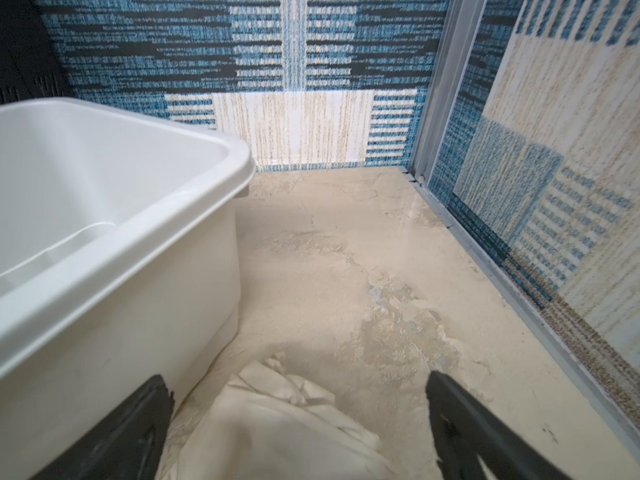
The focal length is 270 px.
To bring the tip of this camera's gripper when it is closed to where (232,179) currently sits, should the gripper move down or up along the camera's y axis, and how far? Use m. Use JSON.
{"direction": "up", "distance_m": 0.076}

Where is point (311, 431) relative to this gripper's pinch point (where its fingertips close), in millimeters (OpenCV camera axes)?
(3, 31, 27)

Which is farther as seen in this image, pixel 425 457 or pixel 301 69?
pixel 301 69

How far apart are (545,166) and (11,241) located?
495 millimetres

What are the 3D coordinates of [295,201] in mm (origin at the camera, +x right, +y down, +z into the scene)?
(-38, -52, 387)

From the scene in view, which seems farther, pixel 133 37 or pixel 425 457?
pixel 133 37

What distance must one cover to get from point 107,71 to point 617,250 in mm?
608

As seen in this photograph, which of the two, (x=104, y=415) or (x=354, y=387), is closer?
(x=104, y=415)

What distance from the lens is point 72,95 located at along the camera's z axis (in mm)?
357

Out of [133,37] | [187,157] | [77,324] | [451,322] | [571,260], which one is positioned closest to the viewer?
[77,324]

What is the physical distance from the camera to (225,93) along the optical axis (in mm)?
407

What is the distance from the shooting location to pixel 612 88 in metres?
0.237

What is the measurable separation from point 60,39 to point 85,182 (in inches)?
10.54

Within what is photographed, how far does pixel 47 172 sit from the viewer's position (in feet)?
0.672

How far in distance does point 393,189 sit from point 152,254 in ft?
1.237

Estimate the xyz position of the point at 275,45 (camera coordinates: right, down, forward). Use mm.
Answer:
(-66, -266, 387)

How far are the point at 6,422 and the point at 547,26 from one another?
1.483 ft

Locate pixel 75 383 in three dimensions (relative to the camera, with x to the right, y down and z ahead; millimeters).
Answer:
(-89, 49, 91)

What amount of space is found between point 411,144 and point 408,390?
0.412m

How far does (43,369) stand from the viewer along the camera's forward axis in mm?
79

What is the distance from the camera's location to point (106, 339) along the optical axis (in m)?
0.097

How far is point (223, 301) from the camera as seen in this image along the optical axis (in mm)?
174

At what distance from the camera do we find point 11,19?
0.860 ft

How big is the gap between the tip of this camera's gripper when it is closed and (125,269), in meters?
0.071

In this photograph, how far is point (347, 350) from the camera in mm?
223

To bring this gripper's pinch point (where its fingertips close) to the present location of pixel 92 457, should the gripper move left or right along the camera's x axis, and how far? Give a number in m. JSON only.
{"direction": "left", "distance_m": 0.046}

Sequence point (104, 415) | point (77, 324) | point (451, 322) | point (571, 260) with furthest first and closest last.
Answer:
point (571, 260), point (451, 322), point (104, 415), point (77, 324)
